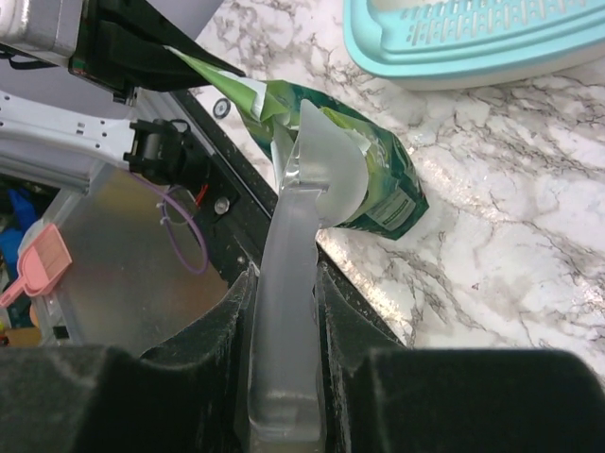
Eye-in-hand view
Tell me: the point at (399, 174) or the point at (491, 103), which is nearer the camera?
Answer: The point at (399, 174).
Guess how far the point at (248, 156) is from the lens. I need it in centimetres.
Answer: 62.0 centimetres.
Compared with the point at (451, 149), is the point at (146, 427) closer to the camera?
Answer: Yes.
depth check: the point at (198, 374) beyond the point at (431, 178)?
Answer: No.
Report the point-to-point distance between the point at (146, 427) and the point at (198, 374). I need it in centimetres.
Answer: 1.2 centimetres.
Distance of the point at (491, 103) relative to the point at (451, 149), in centimetres?
Answer: 7.0 centimetres.
